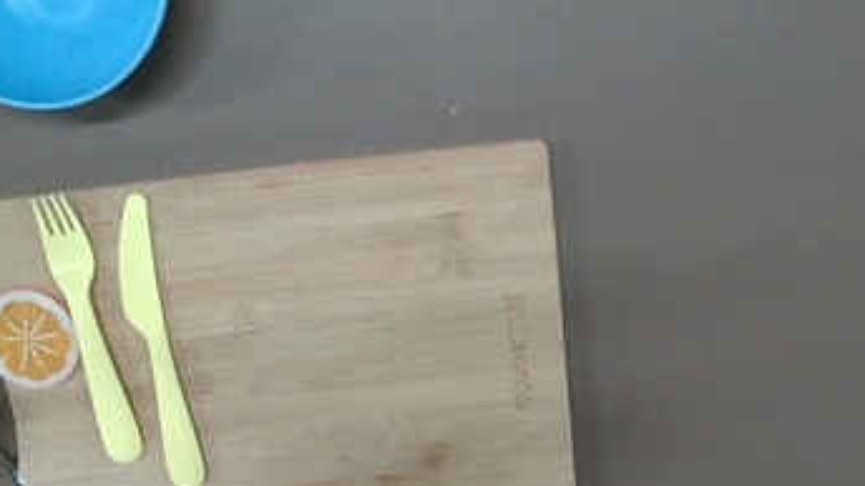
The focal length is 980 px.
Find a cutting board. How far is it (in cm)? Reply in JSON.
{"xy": [365, 308], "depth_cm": 55.2}
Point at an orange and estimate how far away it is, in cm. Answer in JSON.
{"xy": [23, 328], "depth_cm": 55.1}
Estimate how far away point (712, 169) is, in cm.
54.5
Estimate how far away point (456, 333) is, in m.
0.556
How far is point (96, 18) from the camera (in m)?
0.513
